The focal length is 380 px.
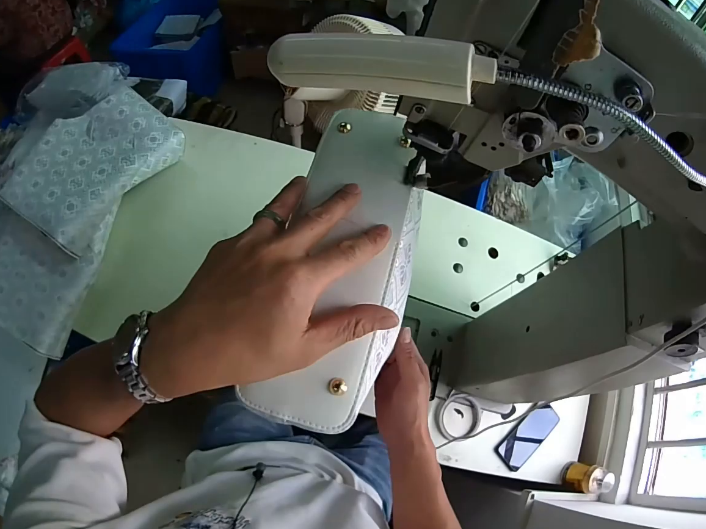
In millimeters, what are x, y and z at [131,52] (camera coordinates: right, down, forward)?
(-1106, -1120, 1452)

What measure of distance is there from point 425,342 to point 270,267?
1.893ft

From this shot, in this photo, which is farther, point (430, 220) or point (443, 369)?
point (430, 220)

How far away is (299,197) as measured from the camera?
283 mm

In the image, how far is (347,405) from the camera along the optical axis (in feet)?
0.797

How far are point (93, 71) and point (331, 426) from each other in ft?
3.700

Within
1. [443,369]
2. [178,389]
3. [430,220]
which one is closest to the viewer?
[178,389]

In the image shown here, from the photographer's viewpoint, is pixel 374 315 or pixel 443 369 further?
pixel 443 369

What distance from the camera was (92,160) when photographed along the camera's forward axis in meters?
0.590

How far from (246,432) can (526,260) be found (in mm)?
717

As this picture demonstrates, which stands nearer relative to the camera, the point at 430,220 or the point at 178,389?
the point at 178,389

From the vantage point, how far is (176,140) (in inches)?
28.13

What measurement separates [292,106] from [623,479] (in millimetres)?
1155

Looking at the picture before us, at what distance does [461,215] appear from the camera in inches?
33.22

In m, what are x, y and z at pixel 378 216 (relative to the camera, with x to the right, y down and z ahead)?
(0.020, -0.038, 0.292)

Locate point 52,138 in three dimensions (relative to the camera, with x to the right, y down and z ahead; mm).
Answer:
(-646, -294, 592)

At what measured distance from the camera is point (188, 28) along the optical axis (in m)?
1.692

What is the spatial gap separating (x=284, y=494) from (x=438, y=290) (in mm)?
528

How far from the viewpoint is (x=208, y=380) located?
209 mm

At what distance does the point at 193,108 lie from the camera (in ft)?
4.690

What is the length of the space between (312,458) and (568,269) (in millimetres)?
489

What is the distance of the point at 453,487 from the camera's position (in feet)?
3.331

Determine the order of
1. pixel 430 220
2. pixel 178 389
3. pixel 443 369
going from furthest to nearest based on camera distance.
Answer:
pixel 430 220
pixel 443 369
pixel 178 389
